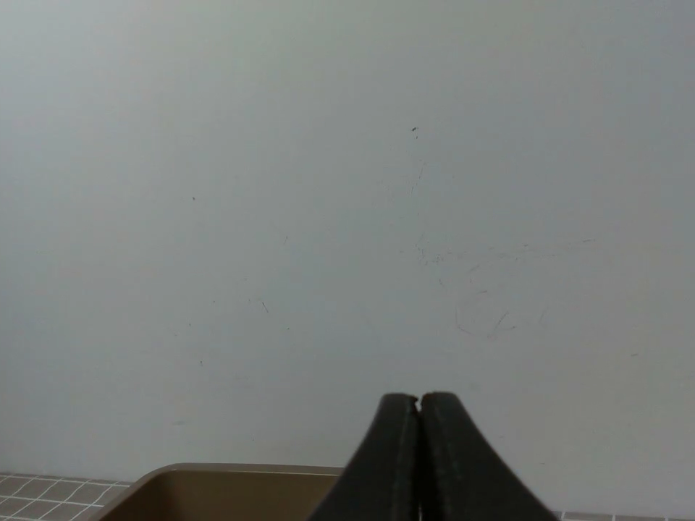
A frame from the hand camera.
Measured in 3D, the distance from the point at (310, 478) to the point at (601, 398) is 29.2 cm.
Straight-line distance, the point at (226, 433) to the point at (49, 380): 25.2 cm.
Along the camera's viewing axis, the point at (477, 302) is 62.7 cm out.
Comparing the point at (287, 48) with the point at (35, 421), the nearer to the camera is the point at (287, 48).
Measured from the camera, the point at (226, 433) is 79.7 cm away.
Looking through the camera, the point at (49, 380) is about 87.1 cm away.
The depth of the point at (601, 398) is 61.2 cm.
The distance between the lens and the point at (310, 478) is 64.4 cm.
